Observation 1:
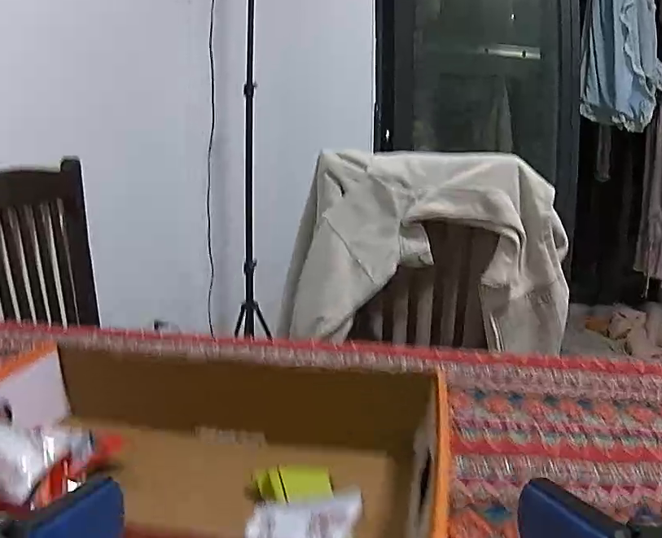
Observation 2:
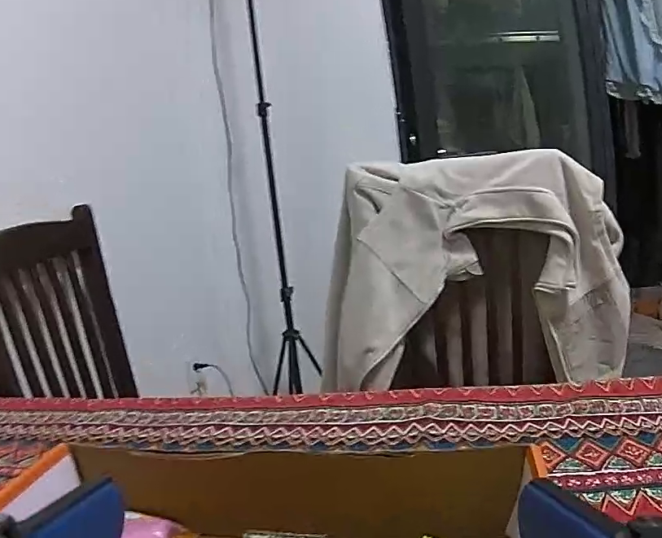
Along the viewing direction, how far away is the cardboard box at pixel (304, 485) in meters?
0.37 m
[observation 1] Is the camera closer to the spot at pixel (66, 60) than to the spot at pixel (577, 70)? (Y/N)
Y
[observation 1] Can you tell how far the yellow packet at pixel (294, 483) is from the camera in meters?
0.37 m
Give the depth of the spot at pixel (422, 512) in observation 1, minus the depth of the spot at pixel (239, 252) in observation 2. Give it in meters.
-1.52 m
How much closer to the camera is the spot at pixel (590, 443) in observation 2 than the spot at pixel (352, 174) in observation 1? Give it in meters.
0.77 m
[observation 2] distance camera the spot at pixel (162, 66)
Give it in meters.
1.54 m
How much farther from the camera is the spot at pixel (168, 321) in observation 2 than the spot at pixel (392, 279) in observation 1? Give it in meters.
0.23 m
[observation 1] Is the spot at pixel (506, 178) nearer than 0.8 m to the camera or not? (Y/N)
N
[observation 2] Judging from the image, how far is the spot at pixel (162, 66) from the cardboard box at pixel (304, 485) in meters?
1.43 m
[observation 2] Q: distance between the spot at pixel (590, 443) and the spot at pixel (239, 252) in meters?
1.47 m
